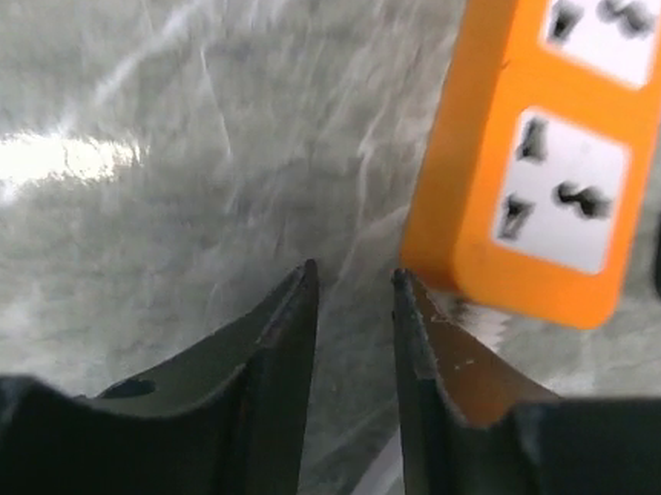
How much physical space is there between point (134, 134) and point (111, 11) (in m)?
0.029

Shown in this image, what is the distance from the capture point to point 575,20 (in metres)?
0.140

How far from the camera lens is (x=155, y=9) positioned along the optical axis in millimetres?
143

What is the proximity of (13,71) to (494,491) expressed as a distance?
138mm

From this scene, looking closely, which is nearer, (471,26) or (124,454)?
(124,454)

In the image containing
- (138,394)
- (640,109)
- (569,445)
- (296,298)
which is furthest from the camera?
(640,109)

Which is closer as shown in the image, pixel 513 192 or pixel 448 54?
pixel 513 192

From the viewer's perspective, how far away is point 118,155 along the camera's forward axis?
14.3 centimetres

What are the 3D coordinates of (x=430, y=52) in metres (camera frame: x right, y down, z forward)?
(0.028, -0.054, 0.163)

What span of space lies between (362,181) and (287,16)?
0.153ft

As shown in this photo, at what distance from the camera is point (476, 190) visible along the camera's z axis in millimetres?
135

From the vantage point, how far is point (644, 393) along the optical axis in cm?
19.1

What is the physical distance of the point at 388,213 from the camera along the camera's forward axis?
0.533 ft

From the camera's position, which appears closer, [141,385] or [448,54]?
[141,385]

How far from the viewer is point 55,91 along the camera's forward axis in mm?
138

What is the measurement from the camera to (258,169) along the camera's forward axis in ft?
0.498

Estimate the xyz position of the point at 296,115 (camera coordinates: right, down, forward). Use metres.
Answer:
(-0.008, -0.034, 0.154)

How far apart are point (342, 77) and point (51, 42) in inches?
2.71

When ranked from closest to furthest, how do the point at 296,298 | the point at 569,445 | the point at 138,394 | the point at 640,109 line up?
the point at 569,445 → the point at 138,394 → the point at 296,298 → the point at 640,109

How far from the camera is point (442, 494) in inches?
2.23

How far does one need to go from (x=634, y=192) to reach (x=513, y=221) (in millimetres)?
36

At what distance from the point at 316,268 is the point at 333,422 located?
0.138ft

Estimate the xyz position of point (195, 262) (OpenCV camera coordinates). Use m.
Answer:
(-0.032, 0.004, 0.149)
